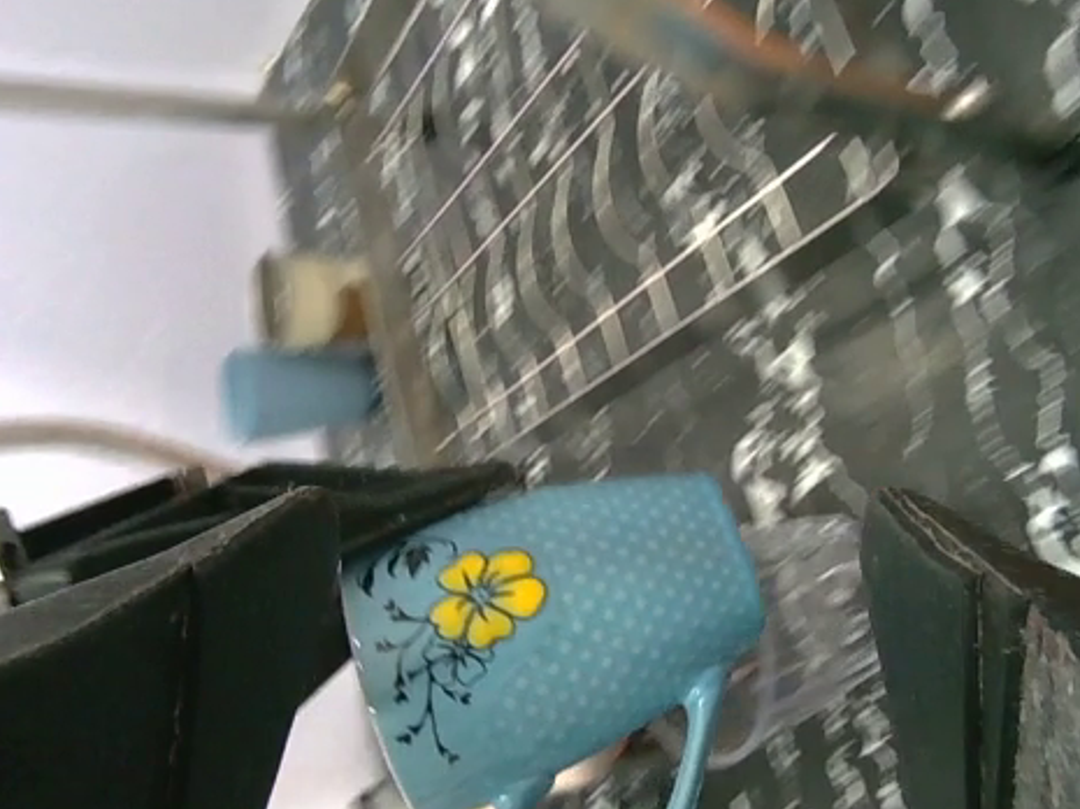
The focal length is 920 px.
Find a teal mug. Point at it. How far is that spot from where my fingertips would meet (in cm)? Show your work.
Where the fingertips would meet: at (599, 504), depth ≈ 14.9 cm
Teal mug: at (558, 614), depth ≈ 22.7 cm
Forward = object depth - fingertip depth = 22.7 - 14.9 = 7.8 cm
Right of the fingertips ≈ -1.5 cm
Down from the fingertips ≈ 3.6 cm
Distance = √(forward² + right² + down²) = √(7.8² + (-1.5)² + 3.6²) = 8.7 cm
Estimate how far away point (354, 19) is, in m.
0.734
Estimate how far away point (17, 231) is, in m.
0.798
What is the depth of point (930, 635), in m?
0.116
